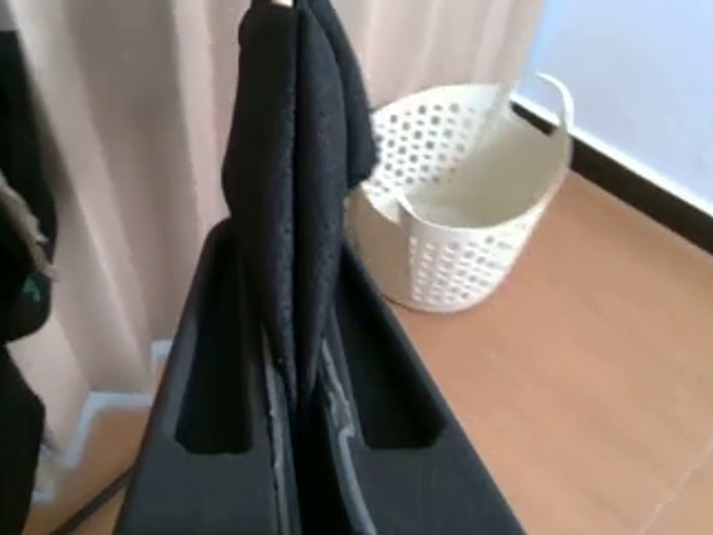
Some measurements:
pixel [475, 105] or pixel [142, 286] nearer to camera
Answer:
pixel [142, 286]
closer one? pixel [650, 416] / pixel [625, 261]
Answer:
pixel [650, 416]
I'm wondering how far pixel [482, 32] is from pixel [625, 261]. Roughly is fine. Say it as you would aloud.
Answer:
sixty-one centimetres
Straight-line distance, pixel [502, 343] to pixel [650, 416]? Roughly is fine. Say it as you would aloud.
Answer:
thirty centimetres
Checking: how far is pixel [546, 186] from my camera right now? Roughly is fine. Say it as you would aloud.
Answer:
one hundred forty-seven centimetres
